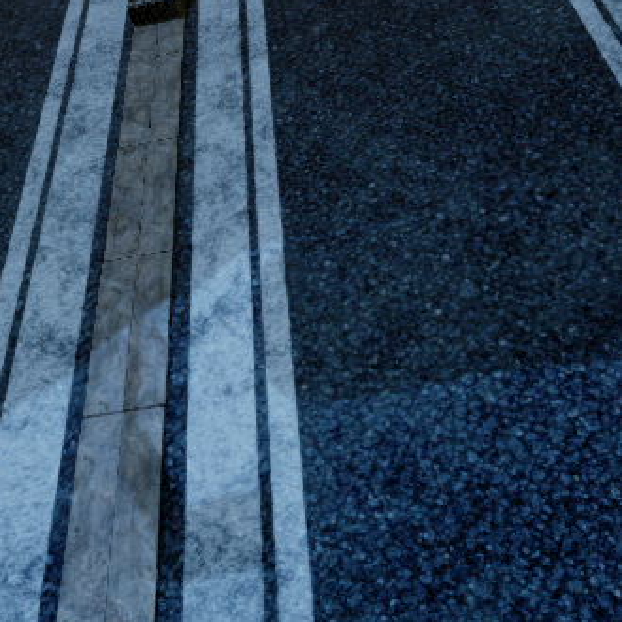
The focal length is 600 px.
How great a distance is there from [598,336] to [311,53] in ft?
11.9

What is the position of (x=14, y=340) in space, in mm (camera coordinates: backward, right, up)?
(-4382, -2137, -199)

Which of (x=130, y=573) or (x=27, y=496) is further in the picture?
(x=27, y=496)

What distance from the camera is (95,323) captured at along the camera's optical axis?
431 centimetres

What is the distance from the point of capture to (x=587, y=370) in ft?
11.7

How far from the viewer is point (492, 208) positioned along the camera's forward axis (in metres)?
4.27

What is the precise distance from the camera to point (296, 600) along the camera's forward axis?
10.5ft

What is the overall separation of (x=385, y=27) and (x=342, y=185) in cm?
200

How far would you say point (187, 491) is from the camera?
3634mm

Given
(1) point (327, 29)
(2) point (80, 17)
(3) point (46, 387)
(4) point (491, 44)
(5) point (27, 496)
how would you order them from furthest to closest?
(2) point (80, 17), (1) point (327, 29), (4) point (491, 44), (3) point (46, 387), (5) point (27, 496)

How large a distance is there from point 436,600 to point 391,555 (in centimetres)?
30

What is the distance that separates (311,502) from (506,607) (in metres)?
1.11

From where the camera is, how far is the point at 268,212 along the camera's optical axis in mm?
4608

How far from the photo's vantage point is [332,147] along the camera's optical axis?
4850mm

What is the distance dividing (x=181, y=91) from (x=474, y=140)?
9.05ft

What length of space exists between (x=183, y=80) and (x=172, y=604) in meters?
4.47

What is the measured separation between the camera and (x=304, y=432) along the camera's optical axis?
3663 millimetres

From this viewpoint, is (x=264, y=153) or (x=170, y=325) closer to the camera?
(x=170, y=325)

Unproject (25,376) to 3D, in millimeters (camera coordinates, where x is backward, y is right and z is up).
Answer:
(-4206, -1967, -437)

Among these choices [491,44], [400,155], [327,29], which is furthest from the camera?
[327,29]

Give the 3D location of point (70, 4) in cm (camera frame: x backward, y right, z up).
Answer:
(-670, -273, 350)

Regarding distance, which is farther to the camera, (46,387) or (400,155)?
(400,155)

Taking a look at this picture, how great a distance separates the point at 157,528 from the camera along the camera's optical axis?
11.5 feet
